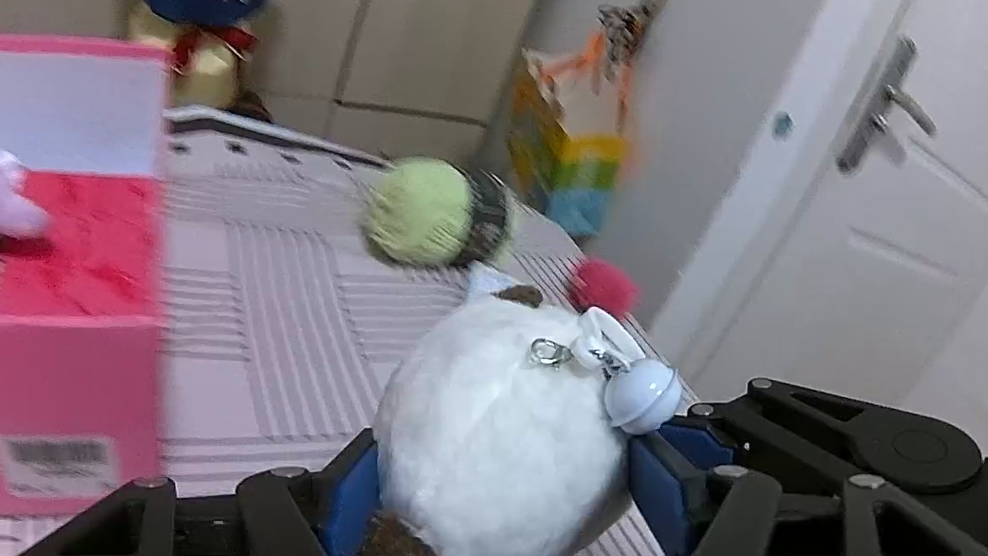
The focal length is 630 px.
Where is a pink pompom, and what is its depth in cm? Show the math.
Pixel: (604, 286)
Opposite edges: (571, 278), (637, 298)
Apparent span = sqrt((637 - 571)^2 + (298 - 278)^2) = 69 px
Real span: about 5.8 cm
Distance = focal length * real span / apparent span = 630 * 5.8 / 69 = 53.0 cm
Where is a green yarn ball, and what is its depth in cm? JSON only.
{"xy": [428, 214], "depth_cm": 43.1}
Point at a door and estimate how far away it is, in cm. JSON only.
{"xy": [913, 136], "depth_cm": 83.6}
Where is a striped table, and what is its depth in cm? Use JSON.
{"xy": [264, 315], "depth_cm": 36.8}
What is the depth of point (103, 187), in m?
0.320
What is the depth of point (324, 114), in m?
1.153
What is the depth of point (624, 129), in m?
0.953
